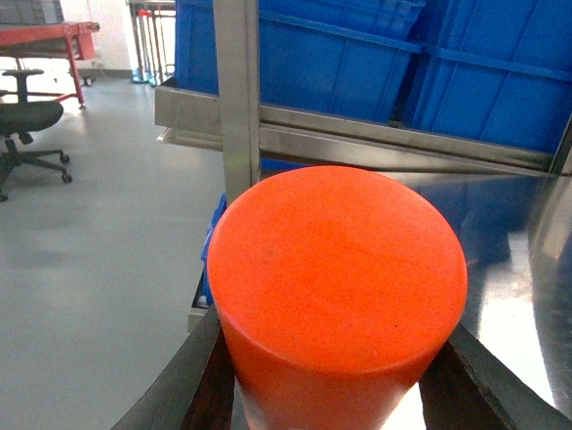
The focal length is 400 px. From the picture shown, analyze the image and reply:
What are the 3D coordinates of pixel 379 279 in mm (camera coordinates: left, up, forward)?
(-16, -11, 67)

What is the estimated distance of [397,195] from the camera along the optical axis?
80 millimetres

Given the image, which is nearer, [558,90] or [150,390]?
[150,390]

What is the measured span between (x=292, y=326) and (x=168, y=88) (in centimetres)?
72.5

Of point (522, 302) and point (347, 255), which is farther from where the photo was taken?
point (522, 302)

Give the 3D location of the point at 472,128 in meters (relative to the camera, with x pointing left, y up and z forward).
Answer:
(-0.368, 0.171, 0.778)

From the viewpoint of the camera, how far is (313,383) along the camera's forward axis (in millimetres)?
63

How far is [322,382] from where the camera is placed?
0.206ft

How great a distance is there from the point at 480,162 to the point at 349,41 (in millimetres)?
341

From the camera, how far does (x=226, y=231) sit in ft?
0.24

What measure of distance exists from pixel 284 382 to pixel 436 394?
36 millimetres

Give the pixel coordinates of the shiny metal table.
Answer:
[555,292]

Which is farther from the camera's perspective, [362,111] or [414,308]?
[362,111]

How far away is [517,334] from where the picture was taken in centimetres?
37.6

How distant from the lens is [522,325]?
1.271 feet

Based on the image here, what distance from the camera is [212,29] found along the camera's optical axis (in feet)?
2.34

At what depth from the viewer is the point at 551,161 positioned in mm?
769

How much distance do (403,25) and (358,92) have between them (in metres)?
0.14
